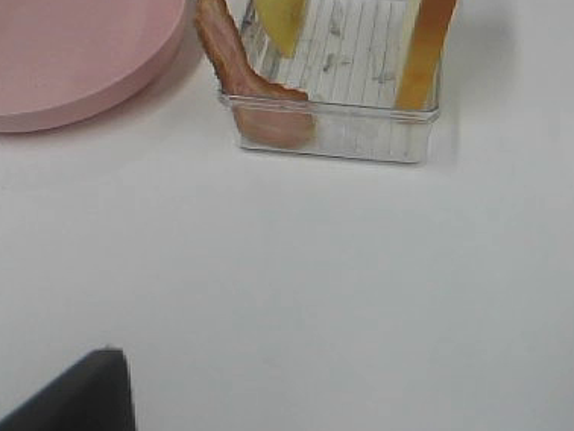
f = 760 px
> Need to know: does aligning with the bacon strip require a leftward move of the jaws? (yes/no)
Yes
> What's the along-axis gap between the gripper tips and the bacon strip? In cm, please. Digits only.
34.6
